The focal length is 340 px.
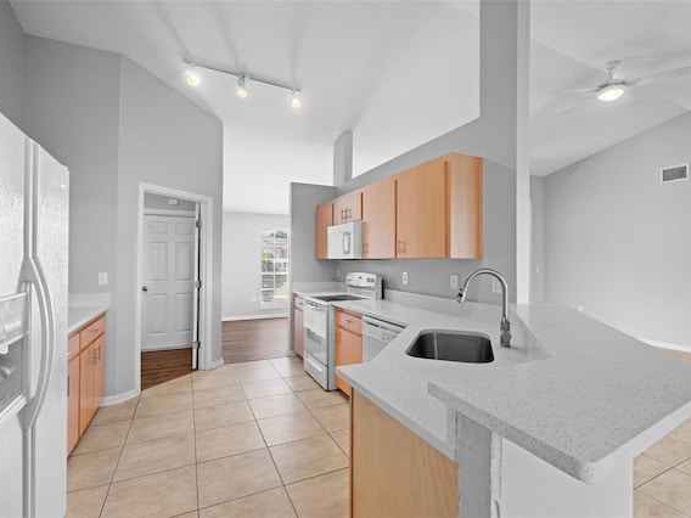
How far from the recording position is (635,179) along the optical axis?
219 inches

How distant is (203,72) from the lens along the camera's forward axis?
11.0 ft

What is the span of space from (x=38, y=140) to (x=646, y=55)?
5.67 m

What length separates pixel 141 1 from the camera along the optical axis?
2.53 m

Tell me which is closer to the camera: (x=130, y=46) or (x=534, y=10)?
(x=534, y=10)

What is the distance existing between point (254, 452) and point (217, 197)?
298 centimetres

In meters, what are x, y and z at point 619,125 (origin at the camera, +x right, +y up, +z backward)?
(4.26, 2.07, -5.17)

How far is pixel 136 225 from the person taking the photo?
335 cm

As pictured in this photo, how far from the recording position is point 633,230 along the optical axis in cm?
559

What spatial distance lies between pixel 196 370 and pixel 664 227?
7.09m

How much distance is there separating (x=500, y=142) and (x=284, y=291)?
6.95 metres

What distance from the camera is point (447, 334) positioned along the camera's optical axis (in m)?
2.11

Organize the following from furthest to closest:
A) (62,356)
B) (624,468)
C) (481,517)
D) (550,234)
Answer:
(550,234)
(62,356)
(624,468)
(481,517)

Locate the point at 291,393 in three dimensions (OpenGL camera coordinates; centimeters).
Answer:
(-54, -136, -343)

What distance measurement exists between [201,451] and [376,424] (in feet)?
6.11

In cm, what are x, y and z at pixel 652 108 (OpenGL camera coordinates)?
(436, 213, -471)

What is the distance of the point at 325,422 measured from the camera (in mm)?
2812

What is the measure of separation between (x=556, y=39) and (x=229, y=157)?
4.56 metres

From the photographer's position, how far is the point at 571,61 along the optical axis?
3252 mm

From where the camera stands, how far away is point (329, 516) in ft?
5.83

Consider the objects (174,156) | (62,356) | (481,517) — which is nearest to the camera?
(481,517)

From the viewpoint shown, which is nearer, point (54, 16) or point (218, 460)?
point (218, 460)

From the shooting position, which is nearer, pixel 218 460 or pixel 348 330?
pixel 218 460
